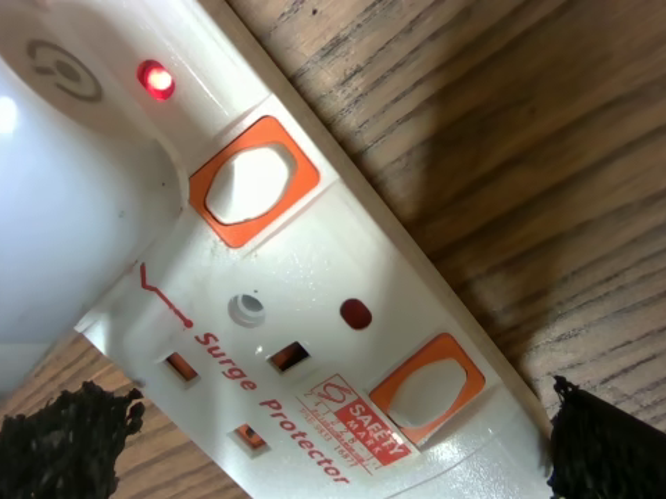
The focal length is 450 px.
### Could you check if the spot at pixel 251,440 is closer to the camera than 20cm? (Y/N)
Y

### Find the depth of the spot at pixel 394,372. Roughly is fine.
As far as I can tell, the spot at pixel 394,372 is 9cm from the camera.

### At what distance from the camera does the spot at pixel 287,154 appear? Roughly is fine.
The distance between the lens and the spot at pixel 287,154 is 8cm.

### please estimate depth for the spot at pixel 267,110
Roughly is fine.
The camera depth at the spot at pixel 267,110 is 8cm.

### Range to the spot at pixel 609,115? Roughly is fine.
Seen from the camera, the spot at pixel 609,115 lies at a depth of 9cm.

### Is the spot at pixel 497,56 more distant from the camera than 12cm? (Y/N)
N

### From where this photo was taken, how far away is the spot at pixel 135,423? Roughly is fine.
The depth of the spot at pixel 135,423 is 14cm.

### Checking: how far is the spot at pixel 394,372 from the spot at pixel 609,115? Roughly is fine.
As the crow flies, the spot at pixel 394,372 to the spot at pixel 609,115 is 7cm.

